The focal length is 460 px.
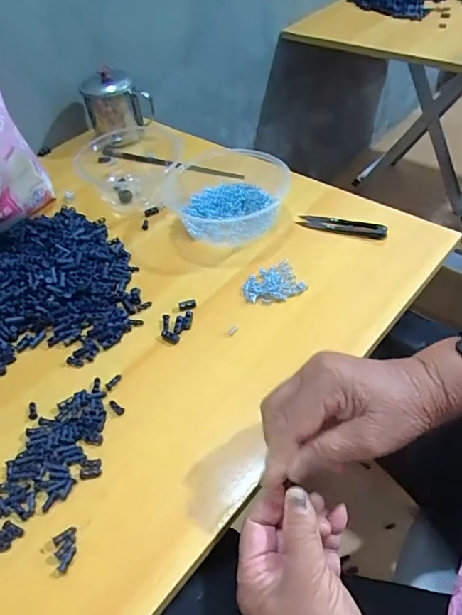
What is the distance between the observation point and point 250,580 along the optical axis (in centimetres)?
29.4

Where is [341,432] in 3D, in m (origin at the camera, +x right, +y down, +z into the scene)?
(0.070, 0.079, 0.292)

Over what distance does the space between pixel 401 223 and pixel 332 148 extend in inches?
38.68

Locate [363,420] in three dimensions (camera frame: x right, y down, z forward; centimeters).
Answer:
(8.4, 7.1, 29.0)

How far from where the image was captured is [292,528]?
29.8 cm

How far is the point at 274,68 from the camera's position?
107.9 centimetres

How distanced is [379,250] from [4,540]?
1.472ft

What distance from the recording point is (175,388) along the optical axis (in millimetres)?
413

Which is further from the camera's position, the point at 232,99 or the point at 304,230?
the point at 232,99

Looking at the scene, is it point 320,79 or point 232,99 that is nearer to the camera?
point 232,99

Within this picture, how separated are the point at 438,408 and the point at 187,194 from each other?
413mm

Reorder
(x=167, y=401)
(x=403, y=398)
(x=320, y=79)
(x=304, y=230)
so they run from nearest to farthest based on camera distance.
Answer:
1. (x=403, y=398)
2. (x=167, y=401)
3. (x=304, y=230)
4. (x=320, y=79)

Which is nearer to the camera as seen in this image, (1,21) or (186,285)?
(186,285)

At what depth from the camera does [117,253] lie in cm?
53.3

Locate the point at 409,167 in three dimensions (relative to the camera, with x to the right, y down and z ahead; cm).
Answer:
(59.6, -46.8, 153.3)

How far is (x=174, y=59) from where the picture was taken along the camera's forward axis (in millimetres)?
816

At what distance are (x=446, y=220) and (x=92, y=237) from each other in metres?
1.107

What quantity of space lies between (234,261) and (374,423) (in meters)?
0.275

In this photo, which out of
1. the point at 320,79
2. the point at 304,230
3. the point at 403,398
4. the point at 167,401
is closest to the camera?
the point at 403,398

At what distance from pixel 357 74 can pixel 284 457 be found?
1.241 m

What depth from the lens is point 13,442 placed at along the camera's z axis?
0.388m

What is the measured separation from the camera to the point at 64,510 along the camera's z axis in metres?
0.348

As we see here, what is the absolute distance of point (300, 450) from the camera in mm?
298
